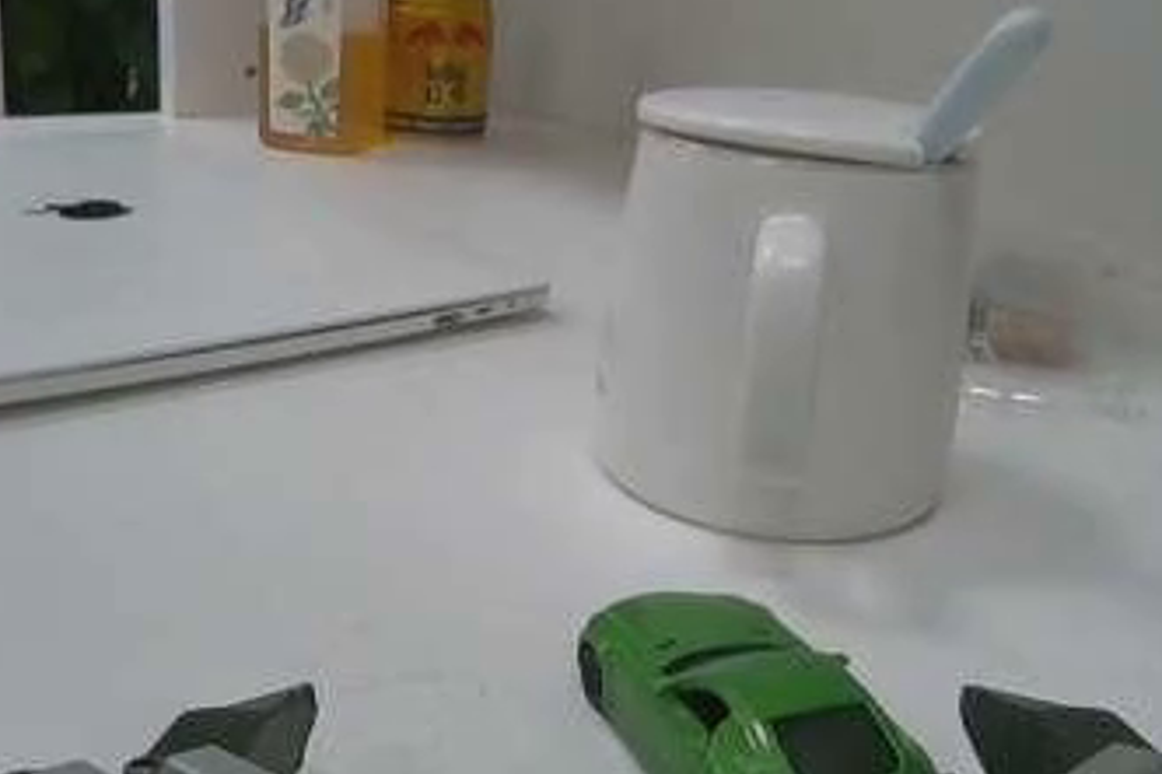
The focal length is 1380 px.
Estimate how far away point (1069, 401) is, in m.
0.436
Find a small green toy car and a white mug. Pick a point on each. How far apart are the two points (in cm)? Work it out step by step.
Small green toy car: pixel (750, 723), depth ≈ 21.4 cm
White mug: pixel (782, 355), depth ≈ 28.3 cm
Offset in the image plane ≈ 6.2 cm
Depth offset = 28.3 - 21.4 = 6.9 cm
Total distance = √(offset in the image plane² + depth offset²) = √(6.2² + 6.9²) = 9.3 cm
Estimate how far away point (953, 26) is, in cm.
66.6
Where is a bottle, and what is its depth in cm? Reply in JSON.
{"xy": [323, 47], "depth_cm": 70.8}
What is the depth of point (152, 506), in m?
0.317
